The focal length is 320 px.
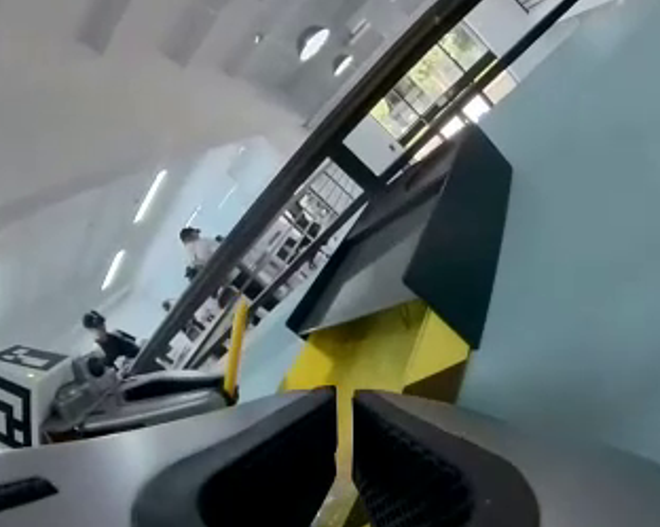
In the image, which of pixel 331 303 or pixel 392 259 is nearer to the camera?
pixel 392 259

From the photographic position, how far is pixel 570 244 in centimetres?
19.0

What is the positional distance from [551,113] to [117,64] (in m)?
4.016

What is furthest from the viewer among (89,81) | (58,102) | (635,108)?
(89,81)

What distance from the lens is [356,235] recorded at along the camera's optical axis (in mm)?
393

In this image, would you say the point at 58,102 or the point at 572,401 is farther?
the point at 58,102

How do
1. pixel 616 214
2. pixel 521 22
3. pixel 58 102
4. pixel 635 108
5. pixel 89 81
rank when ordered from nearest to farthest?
pixel 616 214
pixel 635 108
pixel 58 102
pixel 89 81
pixel 521 22

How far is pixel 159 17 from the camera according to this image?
274.4 cm

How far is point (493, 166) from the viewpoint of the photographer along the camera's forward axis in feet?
0.962

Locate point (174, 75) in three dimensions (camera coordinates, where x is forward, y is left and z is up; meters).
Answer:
(3.533, 2.058, 2.397)

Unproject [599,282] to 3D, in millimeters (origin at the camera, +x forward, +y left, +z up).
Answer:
(153, -156, -15)

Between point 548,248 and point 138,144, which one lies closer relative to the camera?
point 548,248

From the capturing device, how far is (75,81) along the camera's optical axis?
2.179 m

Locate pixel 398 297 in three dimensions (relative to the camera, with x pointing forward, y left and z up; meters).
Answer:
(0.214, -0.046, -0.023)

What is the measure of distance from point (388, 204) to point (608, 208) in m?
0.233

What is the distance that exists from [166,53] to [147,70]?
405mm

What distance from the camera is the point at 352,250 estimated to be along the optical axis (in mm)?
398

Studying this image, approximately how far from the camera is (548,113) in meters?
0.348

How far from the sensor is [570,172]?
23.8cm

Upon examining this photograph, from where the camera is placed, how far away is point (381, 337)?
0.995 ft

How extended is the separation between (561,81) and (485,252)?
1.251 feet

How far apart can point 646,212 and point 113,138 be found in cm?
306.4

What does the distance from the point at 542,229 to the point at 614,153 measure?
93 mm
